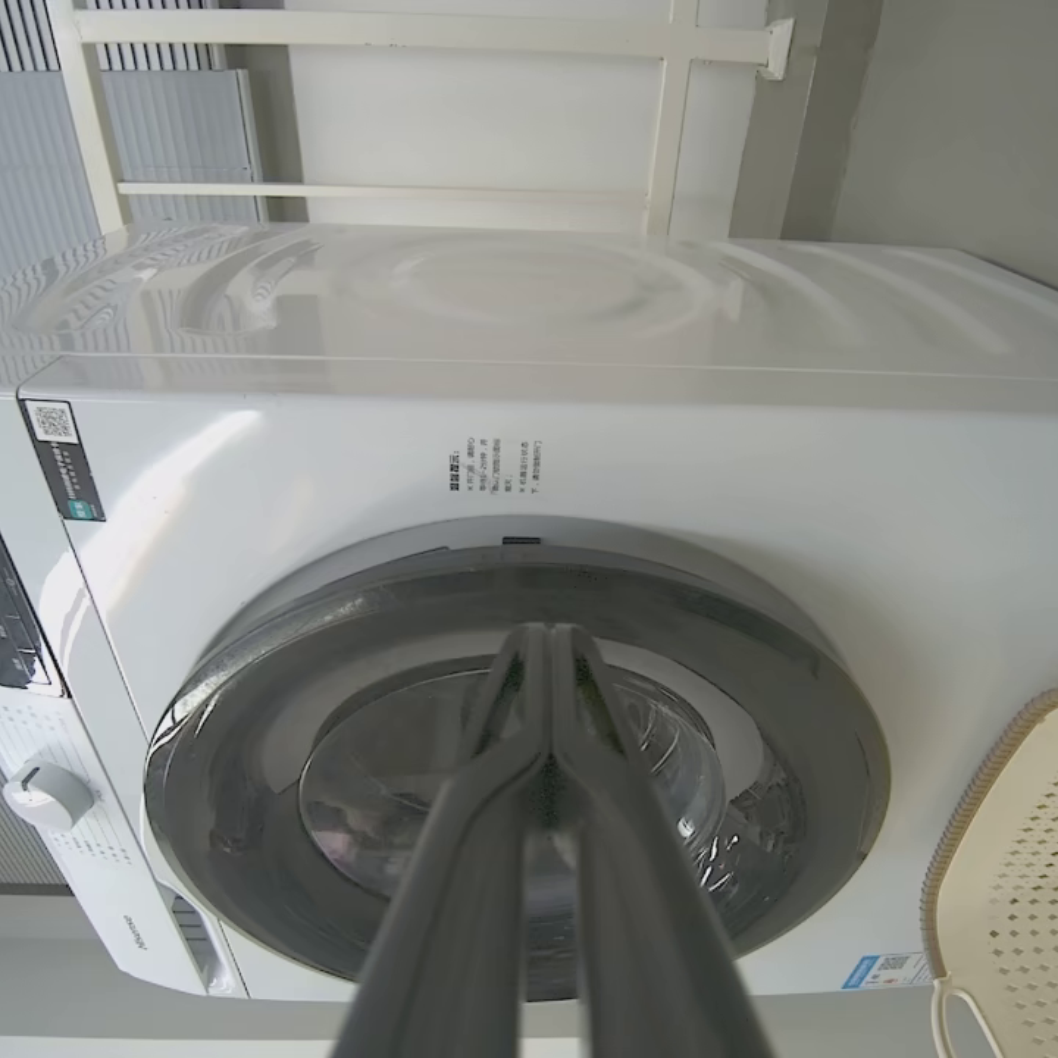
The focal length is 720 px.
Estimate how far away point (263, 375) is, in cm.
35.3
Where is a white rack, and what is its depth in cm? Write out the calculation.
Position in the image: (676, 41)
Edge pixels: (72, 118), (684, 118)
Size in pixels = 684 - 72 = 612 px
True size ≈ 79.9 cm
Distance = focal length · true size / size in pixels = 720 · 79.9 / 612 = 94.0 cm
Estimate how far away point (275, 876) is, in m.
0.490
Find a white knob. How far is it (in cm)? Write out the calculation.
Position in the image: (49, 798)
Edge pixels: (16, 773), (78, 819)
Size in pixels = √((78 - 16)² + (819 - 773)²) = 77 px
True size ≈ 5.1 cm
Distance = focal length · true size / size in pixels = 720 · 5.1 / 77 = 47.7 cm
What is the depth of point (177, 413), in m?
0.338
